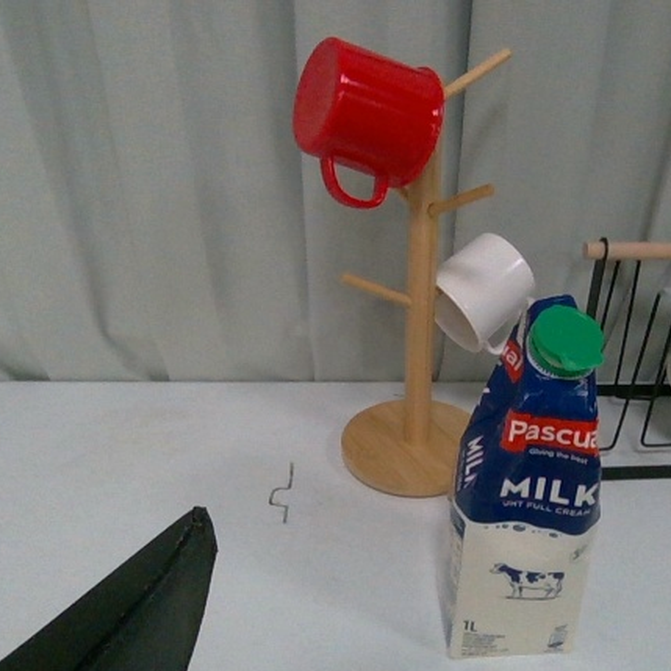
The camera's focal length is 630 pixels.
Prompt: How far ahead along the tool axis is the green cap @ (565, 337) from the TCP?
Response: Around 16.3 centimeters to go.

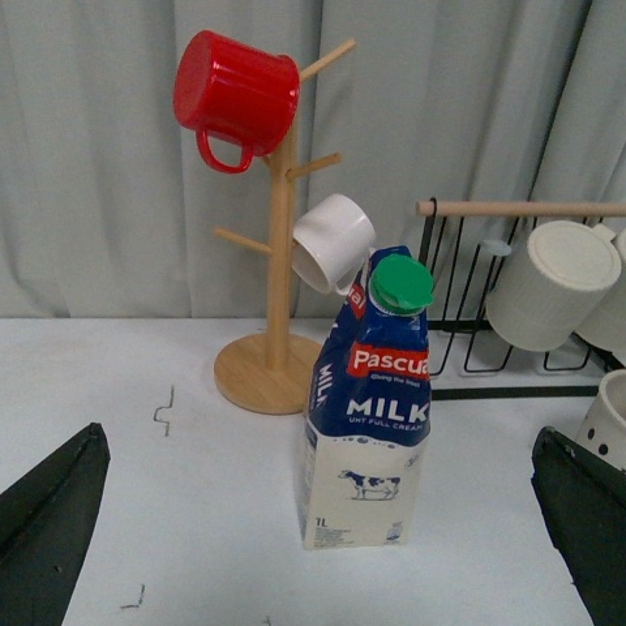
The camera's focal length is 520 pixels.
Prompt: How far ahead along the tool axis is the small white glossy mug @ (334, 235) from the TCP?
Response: Around 36.2 centimeters to go.

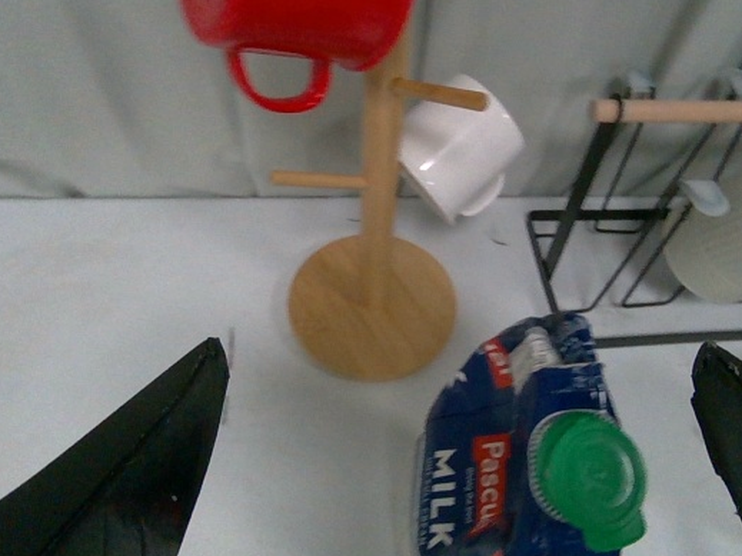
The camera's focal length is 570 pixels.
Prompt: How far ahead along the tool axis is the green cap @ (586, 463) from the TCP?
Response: Around 2.8 centimeters to go.

